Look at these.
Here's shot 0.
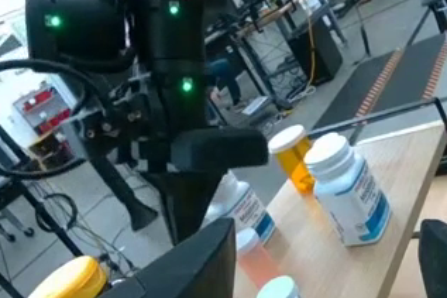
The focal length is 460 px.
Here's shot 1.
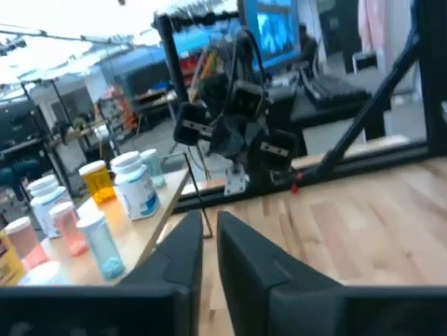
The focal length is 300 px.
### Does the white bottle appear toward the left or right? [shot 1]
left

